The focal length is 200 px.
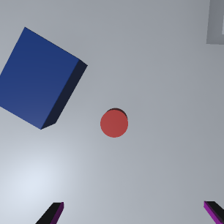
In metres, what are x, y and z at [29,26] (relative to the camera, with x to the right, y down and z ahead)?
(-0.100, -0.104, 0.249)

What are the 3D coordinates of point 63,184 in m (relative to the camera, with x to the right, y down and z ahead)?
(-0.063, 0.095, 0.264)

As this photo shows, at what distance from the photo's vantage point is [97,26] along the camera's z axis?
24.3 cm

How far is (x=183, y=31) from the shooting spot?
23.7cm

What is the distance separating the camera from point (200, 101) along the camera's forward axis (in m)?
0.24

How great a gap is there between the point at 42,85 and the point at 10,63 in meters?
0.04

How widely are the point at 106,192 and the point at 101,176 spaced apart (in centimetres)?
2.2

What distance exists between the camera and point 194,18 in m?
0.23

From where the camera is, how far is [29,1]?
246 mm

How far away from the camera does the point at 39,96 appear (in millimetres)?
208

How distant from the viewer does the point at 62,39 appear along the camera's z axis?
24.7 cm

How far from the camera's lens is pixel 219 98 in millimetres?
242

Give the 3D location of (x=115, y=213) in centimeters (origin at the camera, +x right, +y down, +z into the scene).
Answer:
(0.4, 13.5, 26.4)

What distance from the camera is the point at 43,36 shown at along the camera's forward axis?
0.815ft

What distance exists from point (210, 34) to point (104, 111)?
0.498ft
